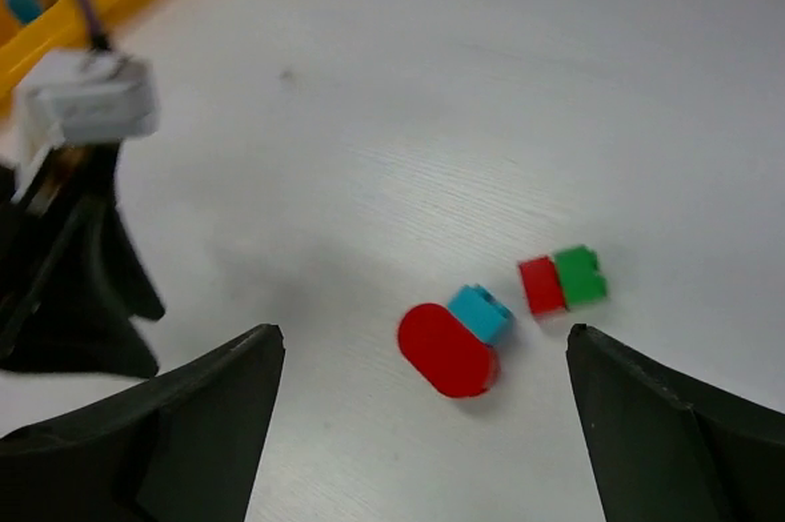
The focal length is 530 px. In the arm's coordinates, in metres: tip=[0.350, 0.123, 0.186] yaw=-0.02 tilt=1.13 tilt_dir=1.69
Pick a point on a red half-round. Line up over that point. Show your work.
Red half-round: at (460, 365)
Spot straight below the gripper: (513, 369)
Offset right in the picture ≈ -0.026 m
Offset up in the picture ≈ 0.001 m
Picture right, in the arm's axes = (cos(yaw), sin(yaw)) = (cos(-0.02), sin(-0.02)) = (1.000, -0.020)
Picture up, in the arm's axes = (-sin(yaw), cos(yaw)) = (0.020, 1.000)
Move = offset right × picture right + offset up × picture up = -0.026 × (1.000, -0.020) + 0.001 × (0.020, 1.000) = (-0.026, 0.002) m
New position = tip + move = (0.350, 0.123) + (-0.026, 0.002) = (0.324, 0.125) m
Distance to move = √((-0.026)² + 0.002²) = 0.026 m
Lined up already (within 0.02 m)? 0.026 ≥ 0.02, so no
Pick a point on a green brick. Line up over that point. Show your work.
Green brick: at (581, 281)
Spot straight below the gripper: (513, 369)
Offset right in the picture ≈ 0.044 m
Offset up in the picture ≈ 0.046 m
Picture right, in the arm's axes = (cos(yaw), sin(yaw)) = (cos(-0.02), sin(-0.02)) = (1.000, -0.020)
Picture up, in the arm's axes = (-sin(yaw), cos(yaw)) = (0.020, 1.000)
Move = offset right × picture right + offset up × picture up = 0.044 × (1.000, -0.020) + 0.046 × (0.020, 1.000) = (0.045, 0.045) m
New position = tip + move = (0.350, 0.123) + (0.045, 0.045) = (0.395, 0.168) m
Distance to move = √(0.045² + 0.045²) = 0.064 m
Lined up already (within 0.02 m)? 0.064 ≥ 0.02, so no
